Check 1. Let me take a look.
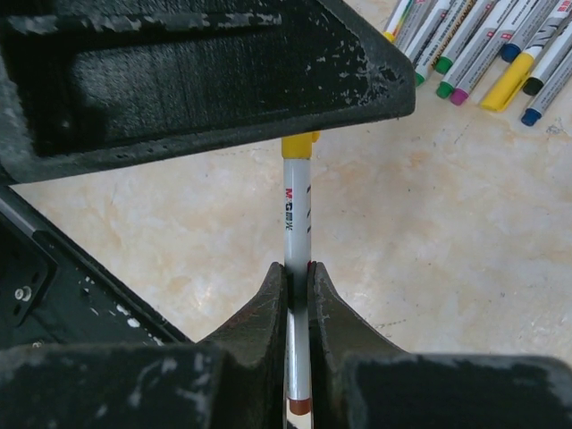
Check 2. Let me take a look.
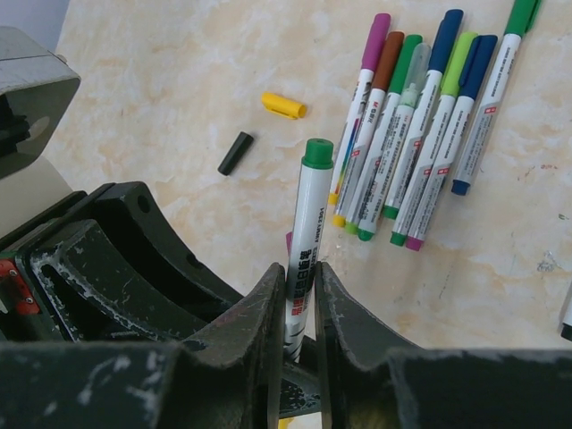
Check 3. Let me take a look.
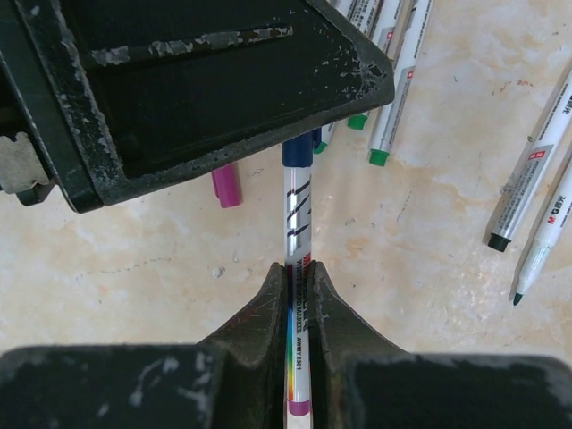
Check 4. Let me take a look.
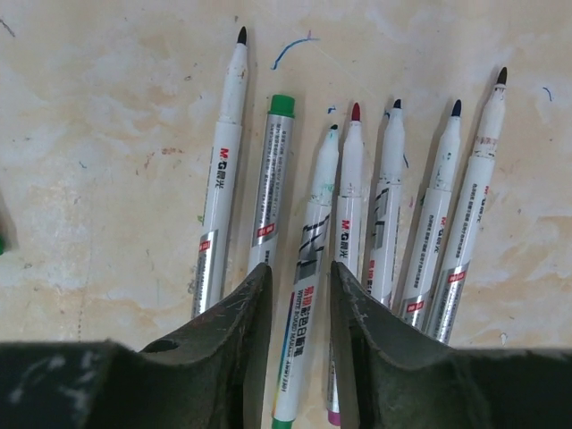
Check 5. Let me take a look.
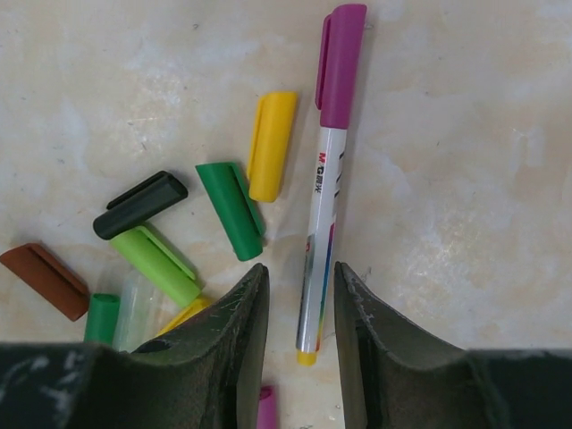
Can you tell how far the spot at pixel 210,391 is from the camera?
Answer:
5.9 cm
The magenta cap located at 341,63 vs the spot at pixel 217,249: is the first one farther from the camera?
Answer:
no
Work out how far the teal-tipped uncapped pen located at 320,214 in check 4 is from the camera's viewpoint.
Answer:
15.5 cm
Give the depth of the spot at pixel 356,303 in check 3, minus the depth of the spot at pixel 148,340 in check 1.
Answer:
-10.7 cm
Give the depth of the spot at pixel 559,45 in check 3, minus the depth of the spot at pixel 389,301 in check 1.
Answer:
-7.2 cm
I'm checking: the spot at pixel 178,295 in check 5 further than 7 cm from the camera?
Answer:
yes
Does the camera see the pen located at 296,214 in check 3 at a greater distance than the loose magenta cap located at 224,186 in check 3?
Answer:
no
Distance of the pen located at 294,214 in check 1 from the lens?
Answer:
13.8 cm
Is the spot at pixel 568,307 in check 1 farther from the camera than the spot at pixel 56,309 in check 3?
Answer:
no
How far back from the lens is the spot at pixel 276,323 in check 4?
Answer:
16.7 cm
